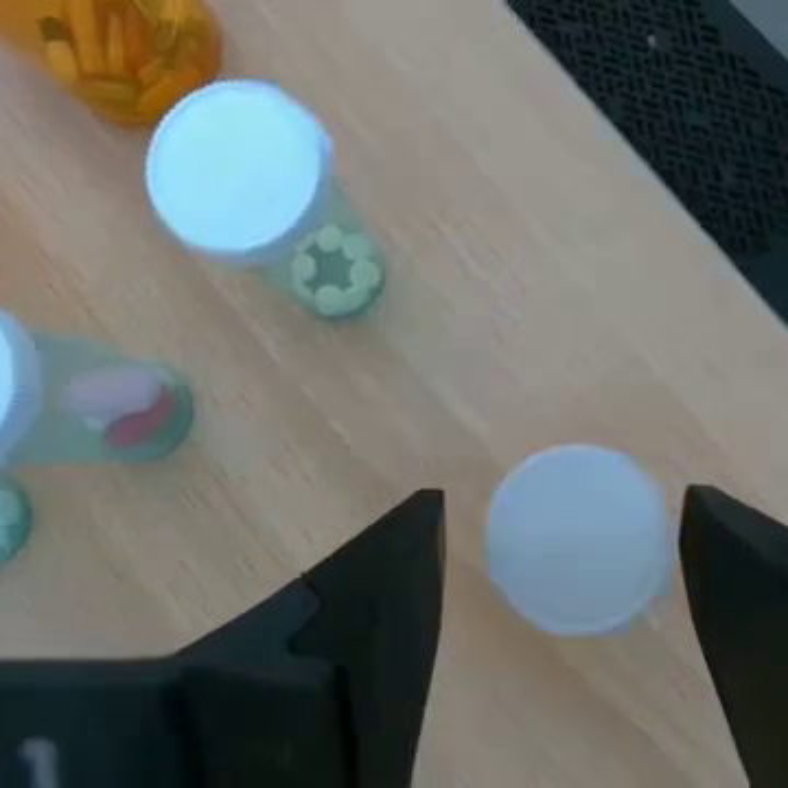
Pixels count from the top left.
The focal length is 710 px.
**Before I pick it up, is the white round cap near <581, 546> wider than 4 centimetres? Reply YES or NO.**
NO

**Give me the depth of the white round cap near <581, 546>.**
9.3 centimetres

